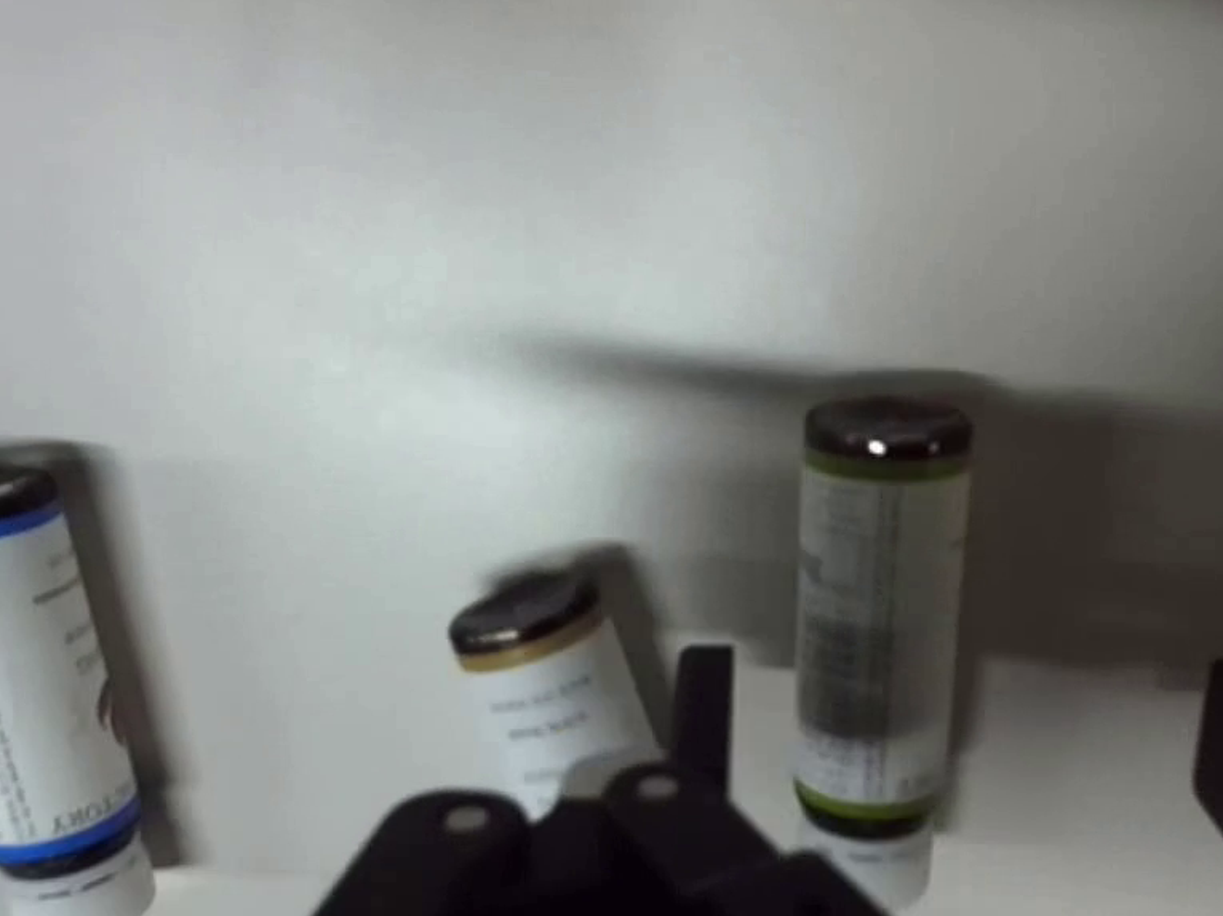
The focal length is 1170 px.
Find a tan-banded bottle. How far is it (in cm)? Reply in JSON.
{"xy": [545, 705], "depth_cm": 18.1}
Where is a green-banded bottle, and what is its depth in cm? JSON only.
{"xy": [883, 625], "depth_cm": 16.9}
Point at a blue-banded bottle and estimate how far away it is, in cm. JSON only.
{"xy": [11, 689], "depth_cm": 18.4}
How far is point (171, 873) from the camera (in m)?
0.217
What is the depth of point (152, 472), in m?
0.189
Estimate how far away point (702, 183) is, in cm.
16.9
